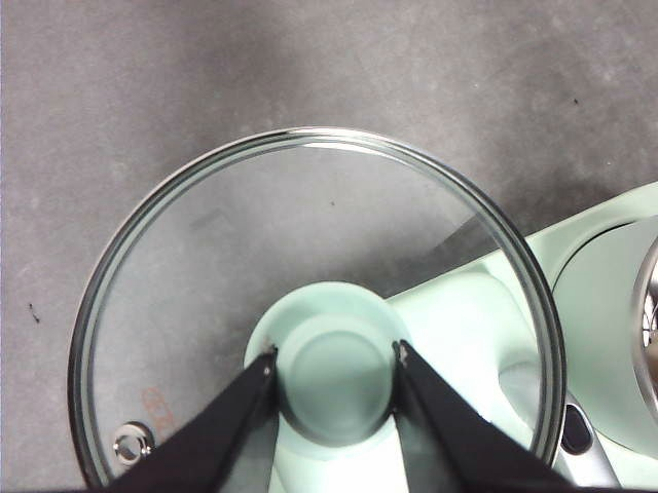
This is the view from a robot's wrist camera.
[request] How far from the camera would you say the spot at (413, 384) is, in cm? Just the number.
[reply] 9.6
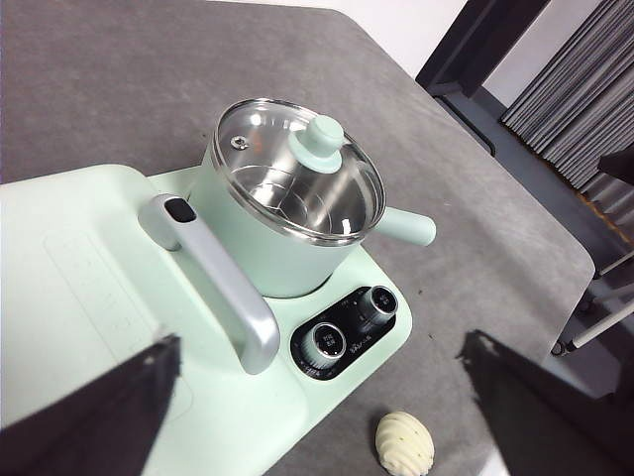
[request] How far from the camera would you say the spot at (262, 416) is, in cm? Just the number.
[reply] 28.9
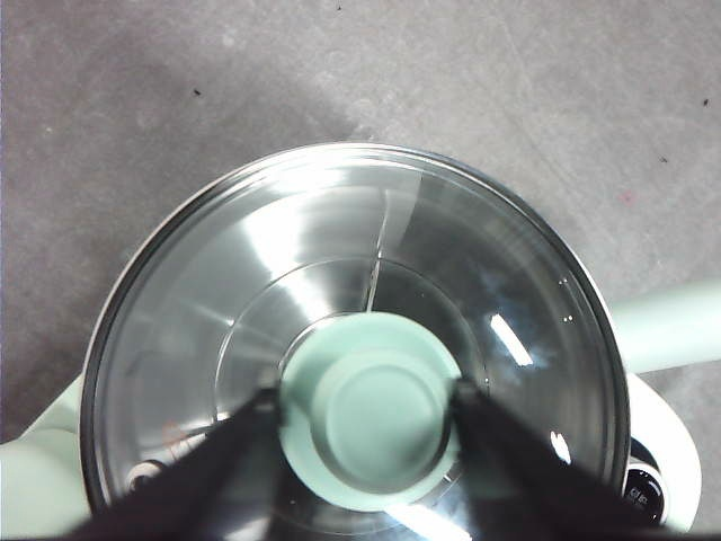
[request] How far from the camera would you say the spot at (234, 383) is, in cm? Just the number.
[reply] 16.7
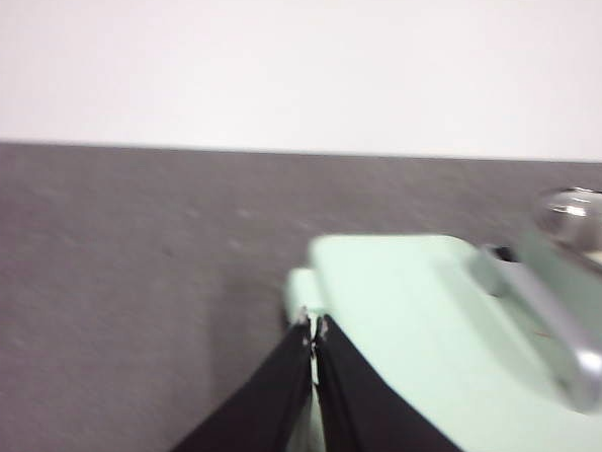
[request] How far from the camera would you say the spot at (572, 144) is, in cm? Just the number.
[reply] 87.8
